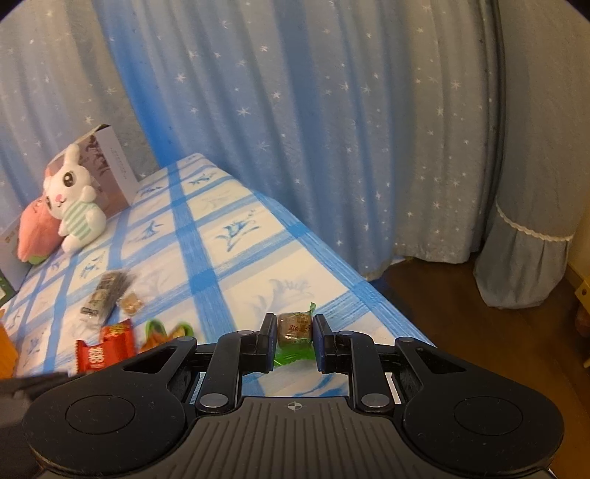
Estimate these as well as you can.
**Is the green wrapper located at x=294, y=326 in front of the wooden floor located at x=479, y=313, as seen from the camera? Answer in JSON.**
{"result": true}

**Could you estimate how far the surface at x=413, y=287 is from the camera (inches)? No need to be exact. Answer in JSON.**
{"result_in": 44}

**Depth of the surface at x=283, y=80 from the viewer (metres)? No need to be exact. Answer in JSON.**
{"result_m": 0.58}

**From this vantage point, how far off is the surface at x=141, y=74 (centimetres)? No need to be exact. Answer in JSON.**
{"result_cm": 53}

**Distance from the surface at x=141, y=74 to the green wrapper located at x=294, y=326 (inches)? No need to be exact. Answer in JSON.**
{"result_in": 30}

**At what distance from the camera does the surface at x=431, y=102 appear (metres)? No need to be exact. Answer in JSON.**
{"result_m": 0.73}

